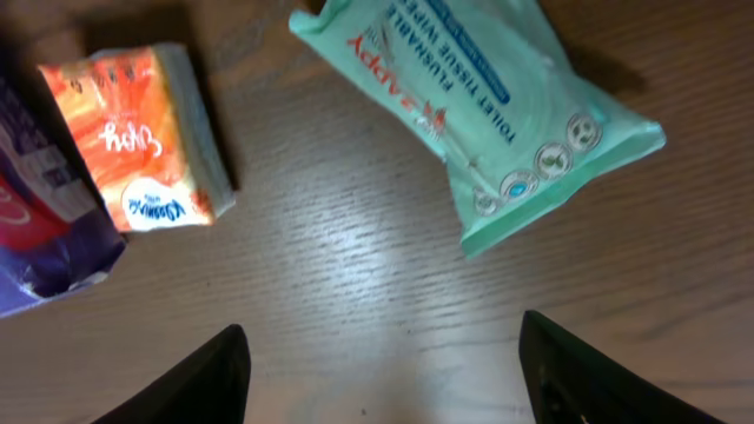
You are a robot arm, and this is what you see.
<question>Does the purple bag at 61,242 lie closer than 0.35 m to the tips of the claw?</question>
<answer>Yes</answer>
